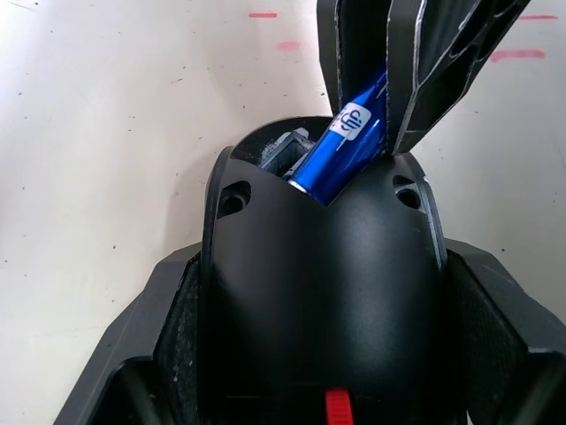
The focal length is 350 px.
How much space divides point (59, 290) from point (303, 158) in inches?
3.33

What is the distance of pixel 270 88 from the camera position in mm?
135

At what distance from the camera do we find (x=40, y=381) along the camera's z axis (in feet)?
0.31

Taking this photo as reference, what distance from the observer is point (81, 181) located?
0.12 meters

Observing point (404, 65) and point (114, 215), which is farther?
point (114, 215)

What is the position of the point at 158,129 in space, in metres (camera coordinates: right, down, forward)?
(-0.046, -0.031, 0.128)

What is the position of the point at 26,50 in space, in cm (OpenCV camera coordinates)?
(-10.8, -6.8, 14.4)

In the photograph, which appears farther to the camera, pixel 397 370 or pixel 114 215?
pixel 114 215

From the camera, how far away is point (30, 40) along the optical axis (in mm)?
146

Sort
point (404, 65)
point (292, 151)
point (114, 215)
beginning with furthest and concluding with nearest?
point (114, 215), point (292, 151), point (404, 65)

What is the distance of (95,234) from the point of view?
0.368 feet

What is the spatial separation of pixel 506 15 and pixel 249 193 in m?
0.07

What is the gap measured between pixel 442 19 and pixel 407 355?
65mm

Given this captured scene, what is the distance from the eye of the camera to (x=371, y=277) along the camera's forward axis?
0.245 ft

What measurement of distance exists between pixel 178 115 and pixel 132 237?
4.9 centimetres

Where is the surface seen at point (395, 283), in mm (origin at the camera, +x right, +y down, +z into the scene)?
(24, 15, 74)

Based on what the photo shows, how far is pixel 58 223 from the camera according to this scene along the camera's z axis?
11.4 centimetres

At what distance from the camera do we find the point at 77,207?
0.380 ft

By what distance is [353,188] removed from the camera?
0.286 feet

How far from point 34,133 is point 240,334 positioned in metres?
0.12

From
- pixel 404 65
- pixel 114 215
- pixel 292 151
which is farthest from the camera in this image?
pixel 114 215

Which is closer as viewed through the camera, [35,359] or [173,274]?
[173,274]

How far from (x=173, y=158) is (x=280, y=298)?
74 mm
